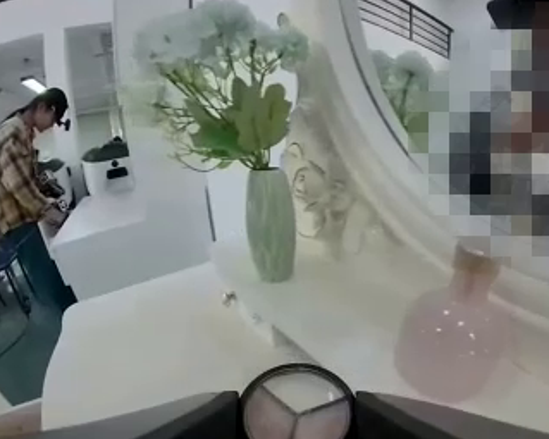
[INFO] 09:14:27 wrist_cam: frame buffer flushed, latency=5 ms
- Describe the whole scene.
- A white table with a mirror holds a pale green vase of flowers and a pink glossy bottle-like vase, with a dark-rimmed compact in the foreground. At the left, a person wearing a cap stands by a white counter in a bright room. Part of the upper right is pixelated.
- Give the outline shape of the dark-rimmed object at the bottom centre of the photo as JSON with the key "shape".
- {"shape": "round"}
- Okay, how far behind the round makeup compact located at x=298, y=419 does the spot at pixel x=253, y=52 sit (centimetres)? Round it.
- Estimated 15 cm.
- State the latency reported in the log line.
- The reported latency is 5 ms.
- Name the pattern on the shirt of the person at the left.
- Plaid, or checked
